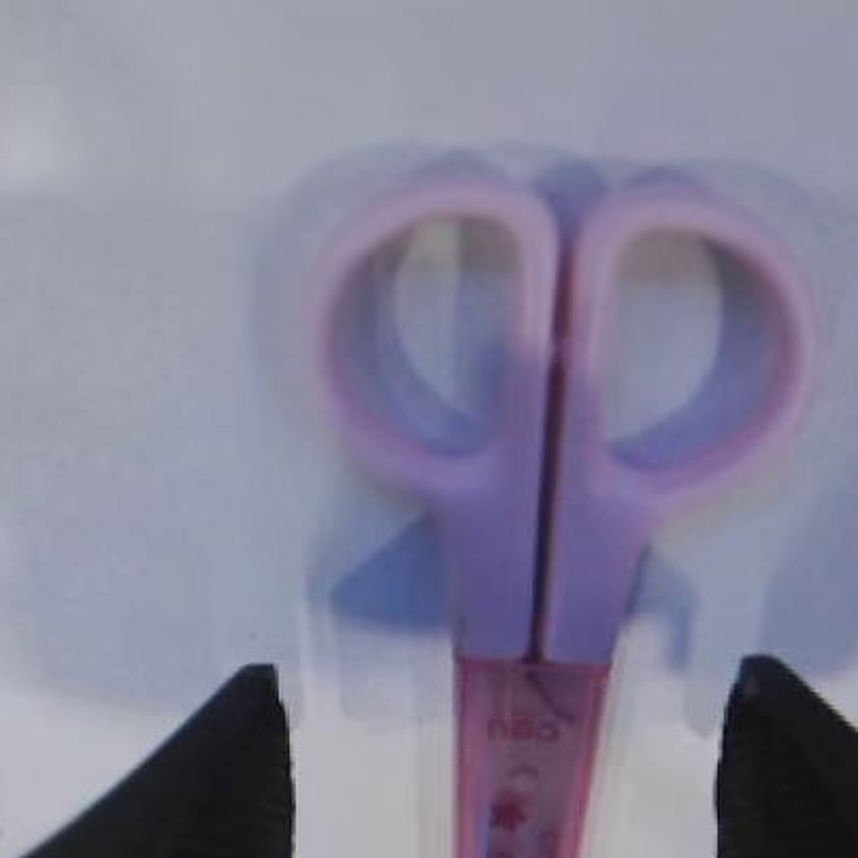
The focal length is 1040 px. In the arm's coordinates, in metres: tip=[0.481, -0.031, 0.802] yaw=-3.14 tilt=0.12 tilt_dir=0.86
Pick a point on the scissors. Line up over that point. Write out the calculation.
Scissors: at (558, 533)
Where the gripper would land: (500, 683)
Error right in the picture ≈ 0.006 m
Error up in the picture ≈ 0.019 m
Picture right, in the arm's axes = (cos(yaw), sin(yaw)) = (cos(-3.14), sin(-3.14)) = (-1.000, -0.002)
Picture up, in the arm's axes = (-sin(yaw), cos(yaw)) = (0.002, -1.000)
Move = error right × picture right + error up × picture up = 0.006 × (-1.000, -0.002) + 0.019 × (0.002, -1.000) = (-0.006, -0.019) m
New position = tip + move = (0.481, -0.031) + (-0.006, -0.019) = (0.475, -0.050) m
Length of the move = √((-0.006)² + (-0.019)²) = 0.01992 m
Lined up to begin with (within 0.02 m)? 0.01992 < 0.02, so yes
